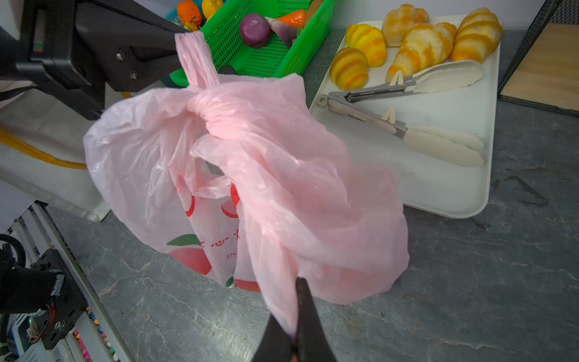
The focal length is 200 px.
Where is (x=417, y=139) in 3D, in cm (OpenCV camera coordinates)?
(17.2, -4.5, 27.9)

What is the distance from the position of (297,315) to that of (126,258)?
44.3 cm

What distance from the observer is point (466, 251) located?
23.0 centimetres

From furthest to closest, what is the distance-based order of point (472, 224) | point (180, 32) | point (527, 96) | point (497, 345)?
point (527, 96)
point (472, 224)
point (497, 345)
point (180, 32)

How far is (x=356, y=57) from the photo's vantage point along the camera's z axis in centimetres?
36.5

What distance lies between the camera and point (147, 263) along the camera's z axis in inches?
13.82

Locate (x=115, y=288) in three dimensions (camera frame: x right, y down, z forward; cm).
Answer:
(-30.3, 18.4, 34.7)

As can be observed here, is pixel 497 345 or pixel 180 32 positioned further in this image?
pixel 497 345

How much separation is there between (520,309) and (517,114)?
0.236 meters

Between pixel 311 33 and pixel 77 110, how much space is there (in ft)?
1.201

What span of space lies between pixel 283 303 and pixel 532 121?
1.310ft

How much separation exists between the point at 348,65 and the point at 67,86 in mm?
364

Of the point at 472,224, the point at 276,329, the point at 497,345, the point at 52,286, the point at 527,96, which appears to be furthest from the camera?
the point at 52,286

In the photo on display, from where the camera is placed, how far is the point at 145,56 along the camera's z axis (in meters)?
0.179

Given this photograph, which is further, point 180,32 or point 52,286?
point 52,286

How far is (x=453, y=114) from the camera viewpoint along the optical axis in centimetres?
30.5

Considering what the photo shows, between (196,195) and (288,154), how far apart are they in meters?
0.077

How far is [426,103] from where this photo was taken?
1.068 ft

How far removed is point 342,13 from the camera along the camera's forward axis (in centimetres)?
49.9

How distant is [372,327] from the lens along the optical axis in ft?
0.734

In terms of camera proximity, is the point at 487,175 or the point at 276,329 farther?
the point at 487,175

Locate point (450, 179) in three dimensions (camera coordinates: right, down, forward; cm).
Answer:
(20.6, 0.7, 26.4)

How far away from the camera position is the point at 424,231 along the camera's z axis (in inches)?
9.86
